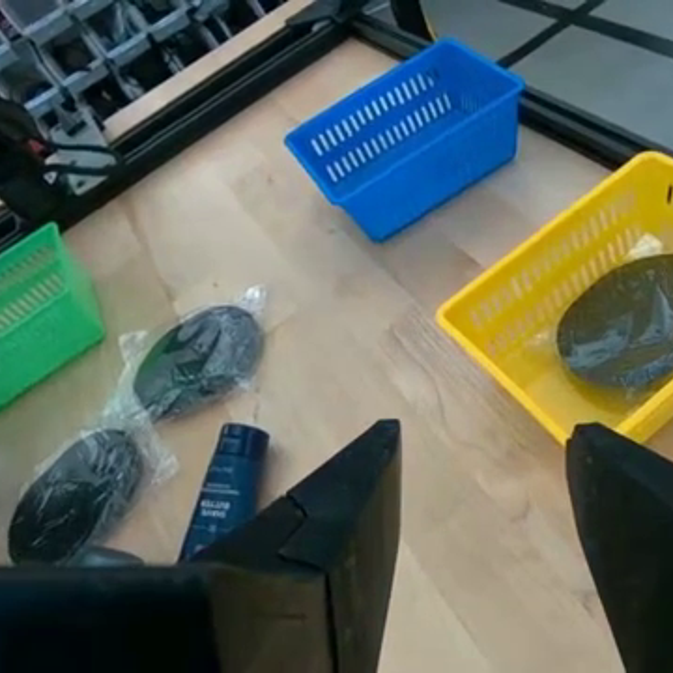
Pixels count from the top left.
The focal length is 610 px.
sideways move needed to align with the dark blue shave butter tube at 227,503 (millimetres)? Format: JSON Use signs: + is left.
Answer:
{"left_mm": 117}
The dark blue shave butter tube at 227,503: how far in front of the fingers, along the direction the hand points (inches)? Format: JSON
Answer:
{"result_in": 7.0}
